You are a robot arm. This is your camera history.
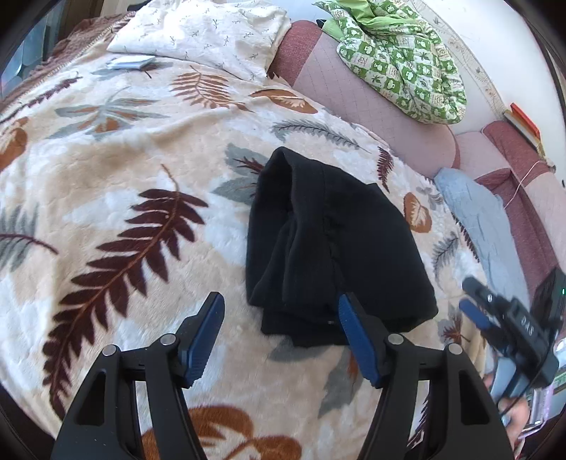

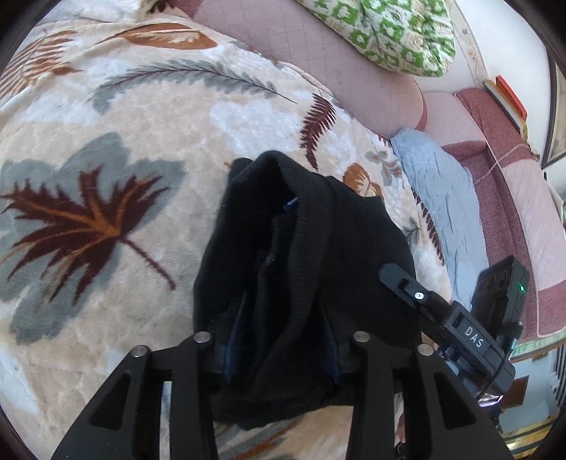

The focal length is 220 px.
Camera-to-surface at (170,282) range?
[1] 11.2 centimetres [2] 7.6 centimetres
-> 1
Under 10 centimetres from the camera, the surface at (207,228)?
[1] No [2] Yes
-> 1
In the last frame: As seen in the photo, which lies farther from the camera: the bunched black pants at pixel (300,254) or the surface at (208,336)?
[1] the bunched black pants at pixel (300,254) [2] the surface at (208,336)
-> 1
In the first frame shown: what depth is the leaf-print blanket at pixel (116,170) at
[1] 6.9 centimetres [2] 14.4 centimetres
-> 2
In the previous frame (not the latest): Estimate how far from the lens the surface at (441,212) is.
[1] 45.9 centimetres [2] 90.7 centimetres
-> 1
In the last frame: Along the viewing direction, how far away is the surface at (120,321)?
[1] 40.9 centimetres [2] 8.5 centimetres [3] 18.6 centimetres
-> 2
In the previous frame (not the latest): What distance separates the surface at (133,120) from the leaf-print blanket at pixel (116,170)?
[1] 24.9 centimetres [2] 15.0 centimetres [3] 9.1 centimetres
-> 3
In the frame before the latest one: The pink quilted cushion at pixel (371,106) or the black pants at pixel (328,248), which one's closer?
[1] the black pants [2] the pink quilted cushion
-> 1
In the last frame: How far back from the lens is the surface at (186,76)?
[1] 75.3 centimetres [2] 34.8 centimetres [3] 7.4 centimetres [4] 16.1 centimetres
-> 4
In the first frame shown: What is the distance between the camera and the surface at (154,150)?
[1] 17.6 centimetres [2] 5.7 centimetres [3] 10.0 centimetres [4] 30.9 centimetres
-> 1
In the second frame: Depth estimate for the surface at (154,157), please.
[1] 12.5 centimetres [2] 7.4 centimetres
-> 1
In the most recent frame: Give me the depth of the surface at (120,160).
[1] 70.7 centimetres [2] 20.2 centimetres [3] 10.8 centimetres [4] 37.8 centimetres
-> 3
